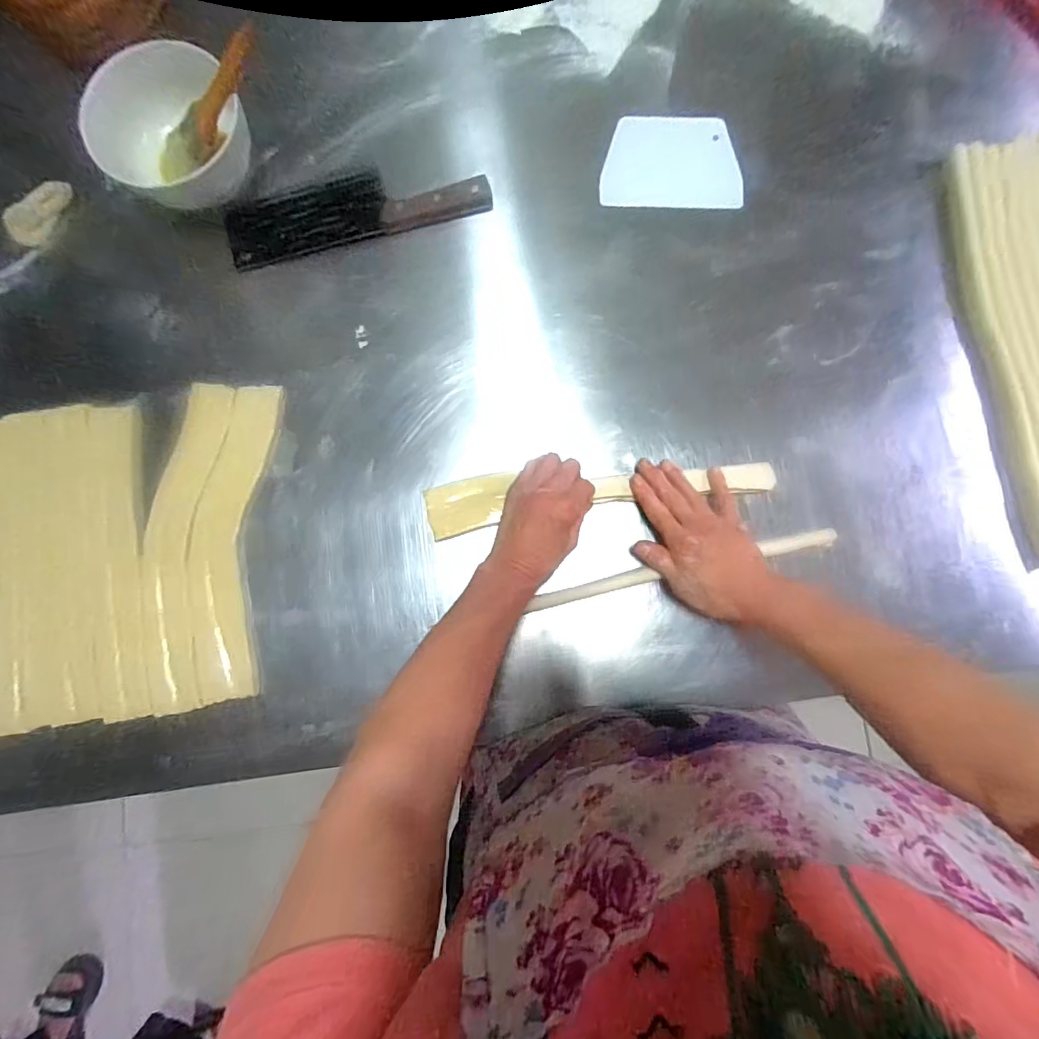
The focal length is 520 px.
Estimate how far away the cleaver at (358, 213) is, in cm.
55.8
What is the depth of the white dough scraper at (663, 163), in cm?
56.4
